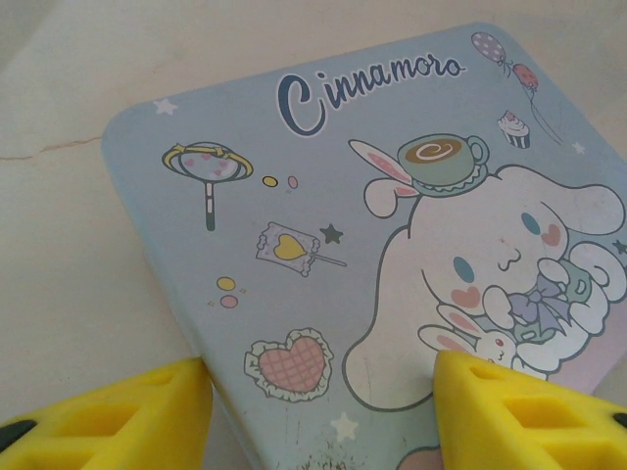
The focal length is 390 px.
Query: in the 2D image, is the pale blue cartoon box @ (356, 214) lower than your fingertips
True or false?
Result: false
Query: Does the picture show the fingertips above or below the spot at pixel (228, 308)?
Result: below
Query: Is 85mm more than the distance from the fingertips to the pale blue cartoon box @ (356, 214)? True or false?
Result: true
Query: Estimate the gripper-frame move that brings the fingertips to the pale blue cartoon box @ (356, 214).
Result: 10mm right, 31mm up and 28mm forward
